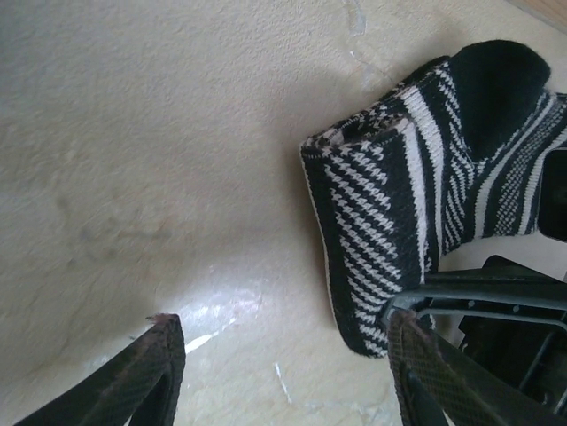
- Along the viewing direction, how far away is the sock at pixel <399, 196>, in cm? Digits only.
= 11
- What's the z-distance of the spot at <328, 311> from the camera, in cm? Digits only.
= 15
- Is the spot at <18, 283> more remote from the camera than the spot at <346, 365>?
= no
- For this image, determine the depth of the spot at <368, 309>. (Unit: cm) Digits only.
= 13
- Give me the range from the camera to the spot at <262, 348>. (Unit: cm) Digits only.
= 13
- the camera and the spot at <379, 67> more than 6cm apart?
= yes
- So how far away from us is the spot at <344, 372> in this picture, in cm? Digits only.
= 16
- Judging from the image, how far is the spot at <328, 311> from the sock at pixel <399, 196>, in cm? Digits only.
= 6
